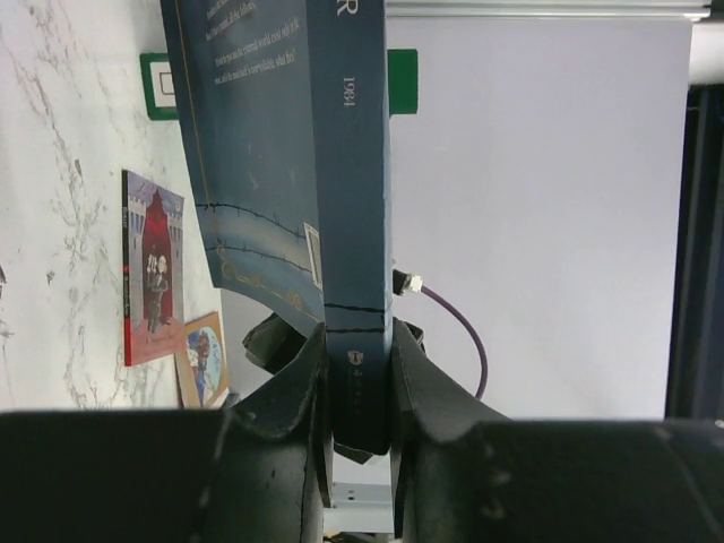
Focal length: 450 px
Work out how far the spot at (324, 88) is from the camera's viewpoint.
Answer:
3.5 inches
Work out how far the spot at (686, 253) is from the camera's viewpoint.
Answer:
90.4 inches
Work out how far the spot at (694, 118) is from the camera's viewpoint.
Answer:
85.4 inches
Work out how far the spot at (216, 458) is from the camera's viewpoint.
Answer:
1.3 inches
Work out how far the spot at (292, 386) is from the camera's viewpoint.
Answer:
3.5 inches
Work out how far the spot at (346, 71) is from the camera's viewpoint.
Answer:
3.4 inches
